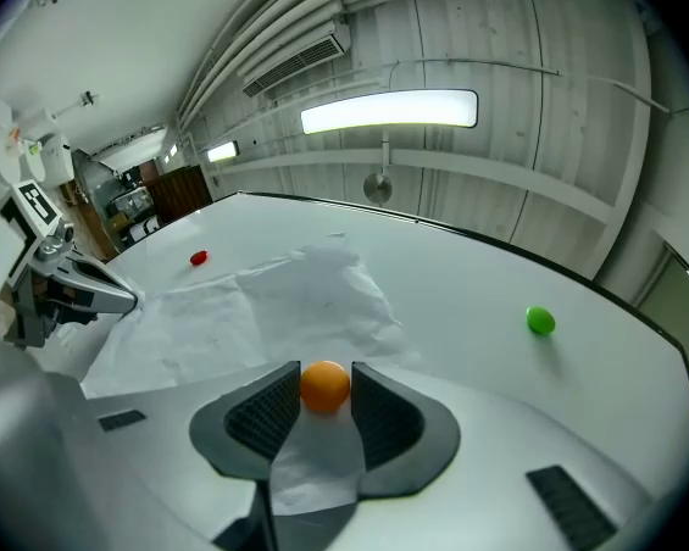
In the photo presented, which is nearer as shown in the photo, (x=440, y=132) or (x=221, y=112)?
(x=440, y=132)

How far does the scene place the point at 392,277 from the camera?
0.178 m

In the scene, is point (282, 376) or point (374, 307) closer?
point (282, 376)

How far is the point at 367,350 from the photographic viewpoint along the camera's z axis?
0.400ft

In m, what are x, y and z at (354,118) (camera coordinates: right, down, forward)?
(0.081, -0.995, 0.955)

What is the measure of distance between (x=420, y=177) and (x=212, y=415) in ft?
5.087

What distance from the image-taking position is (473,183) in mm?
1043

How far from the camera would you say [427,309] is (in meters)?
0.146

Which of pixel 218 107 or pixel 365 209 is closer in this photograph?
pixel 365 209

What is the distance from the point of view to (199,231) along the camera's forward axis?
0.323 metres

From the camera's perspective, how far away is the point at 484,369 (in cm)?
10.2

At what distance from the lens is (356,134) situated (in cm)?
125.2

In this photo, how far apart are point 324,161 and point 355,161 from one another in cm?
33.5

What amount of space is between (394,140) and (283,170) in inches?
52.21

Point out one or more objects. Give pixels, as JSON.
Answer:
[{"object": "green magnet", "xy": [539, 319]}]

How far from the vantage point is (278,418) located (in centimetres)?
7.7

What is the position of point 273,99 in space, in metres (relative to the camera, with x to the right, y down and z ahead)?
(-0.704, -1.846, 1.372)

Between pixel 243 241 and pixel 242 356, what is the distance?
195 mm
